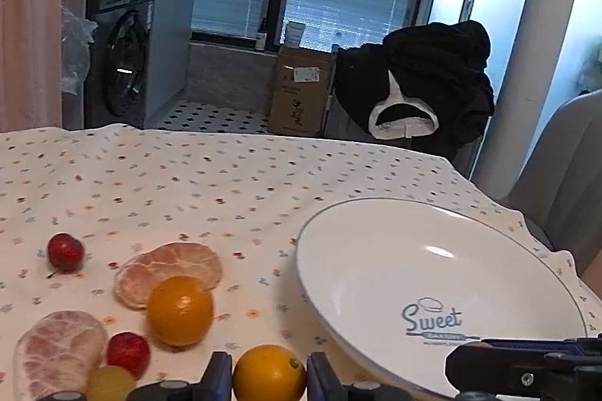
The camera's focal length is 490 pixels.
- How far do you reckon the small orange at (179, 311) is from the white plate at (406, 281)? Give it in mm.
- 170 millimeters
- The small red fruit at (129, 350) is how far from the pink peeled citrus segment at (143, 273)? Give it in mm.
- 65 millimeters
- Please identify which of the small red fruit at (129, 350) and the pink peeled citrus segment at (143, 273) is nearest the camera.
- the small red fruit
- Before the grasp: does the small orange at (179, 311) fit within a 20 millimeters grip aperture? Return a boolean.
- false
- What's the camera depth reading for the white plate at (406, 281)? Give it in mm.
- 343 millimeters
